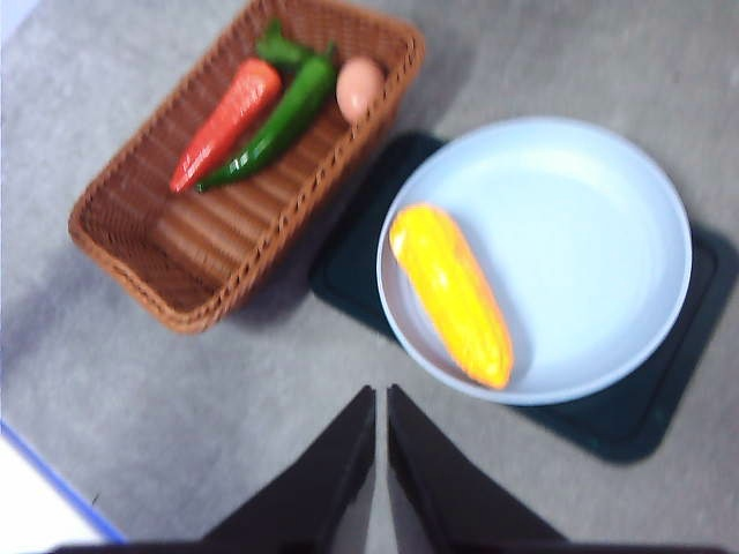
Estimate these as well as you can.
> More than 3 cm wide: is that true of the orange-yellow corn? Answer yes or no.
yes
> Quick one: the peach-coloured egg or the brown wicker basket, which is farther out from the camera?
the brown wicker basket
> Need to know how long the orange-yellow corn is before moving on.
13.7 cm
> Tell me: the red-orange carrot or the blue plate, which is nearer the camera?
the blue plate
